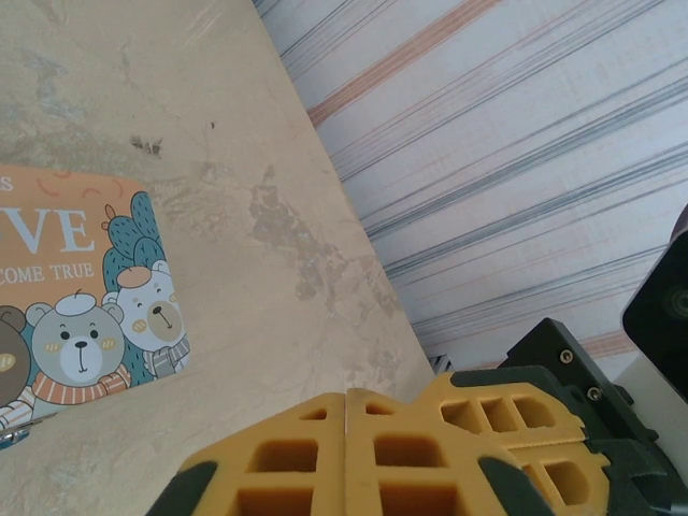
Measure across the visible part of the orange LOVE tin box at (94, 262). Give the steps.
Real size: about 12.9 cm
Opposite edges: (94, 175), (94, 399)
Size in pixels = 399 - 175 = 224 px
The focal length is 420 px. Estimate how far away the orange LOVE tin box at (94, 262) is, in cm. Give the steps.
Distance = focal length * real size / size in pixels = 420 * 12.9 / 224 = 24.2 cm
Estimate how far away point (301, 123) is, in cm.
62.7
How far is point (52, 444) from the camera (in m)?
0.248
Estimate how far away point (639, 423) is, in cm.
13.3
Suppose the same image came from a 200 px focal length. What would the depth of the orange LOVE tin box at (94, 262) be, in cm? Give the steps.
Distance = focal length * real size / size in pixels = 200 * 12.9 / 224 = 11.5 cm
